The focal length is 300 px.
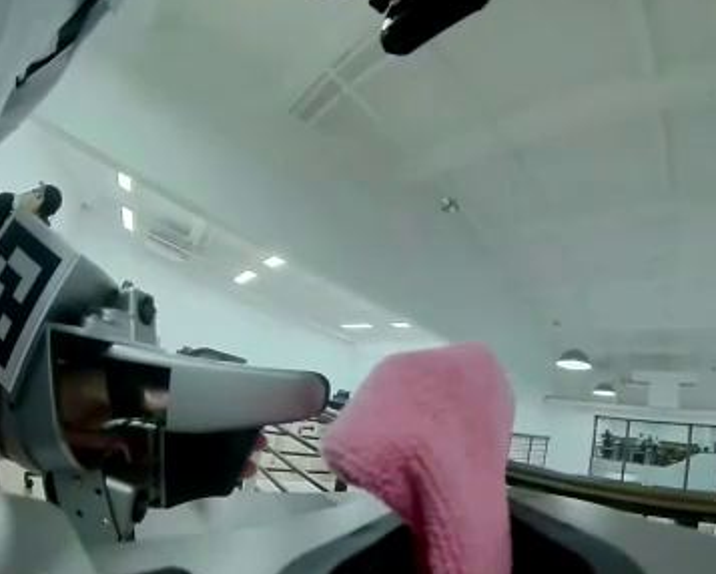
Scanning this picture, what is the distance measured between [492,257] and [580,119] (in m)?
2.470

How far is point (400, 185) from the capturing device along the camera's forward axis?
3540mm

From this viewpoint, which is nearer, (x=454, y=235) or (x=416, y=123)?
(x=416, y=123)

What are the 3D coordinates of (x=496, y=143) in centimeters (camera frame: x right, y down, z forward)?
(118.7, -138.6, 253.4)

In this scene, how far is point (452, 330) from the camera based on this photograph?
4.289m

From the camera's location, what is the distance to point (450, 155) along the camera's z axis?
2895 mm

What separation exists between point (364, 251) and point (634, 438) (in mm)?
6808

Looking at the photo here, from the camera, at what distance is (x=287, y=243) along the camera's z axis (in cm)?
331.7

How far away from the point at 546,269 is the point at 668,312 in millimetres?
2246

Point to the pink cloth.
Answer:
[434, 428]

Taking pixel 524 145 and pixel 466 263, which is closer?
pixel 524 145

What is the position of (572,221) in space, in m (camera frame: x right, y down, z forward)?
(2.380, -0.851, 2.890)

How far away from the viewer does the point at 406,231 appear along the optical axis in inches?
145.69

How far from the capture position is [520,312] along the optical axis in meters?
4.734

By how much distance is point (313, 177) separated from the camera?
3253 millimetres

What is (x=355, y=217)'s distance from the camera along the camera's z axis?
3492 millimetres

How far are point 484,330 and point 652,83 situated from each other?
3.940 m

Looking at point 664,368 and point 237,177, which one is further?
point 664,368
